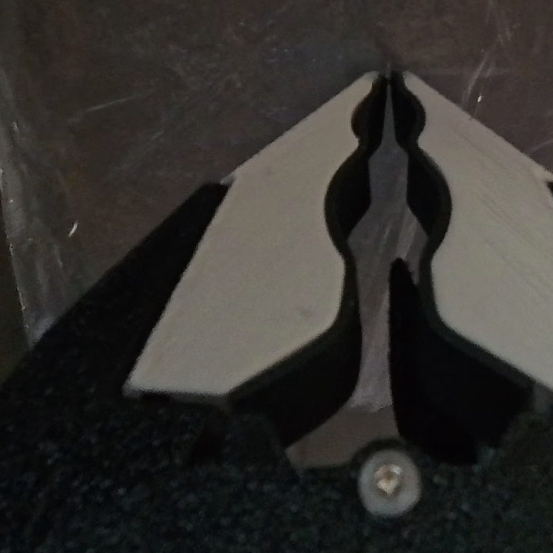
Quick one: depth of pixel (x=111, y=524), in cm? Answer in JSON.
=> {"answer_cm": 6}
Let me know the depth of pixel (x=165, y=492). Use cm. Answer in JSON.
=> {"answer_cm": 6}
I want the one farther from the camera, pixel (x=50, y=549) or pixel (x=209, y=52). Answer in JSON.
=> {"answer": "pixel (x=209, y=52)"}
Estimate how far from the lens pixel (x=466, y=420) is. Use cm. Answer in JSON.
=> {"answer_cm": 8}
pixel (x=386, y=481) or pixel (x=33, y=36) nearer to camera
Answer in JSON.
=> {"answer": "pixel (x=386, y=481)"}
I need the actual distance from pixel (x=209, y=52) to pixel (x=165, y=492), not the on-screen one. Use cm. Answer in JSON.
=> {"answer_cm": 12}
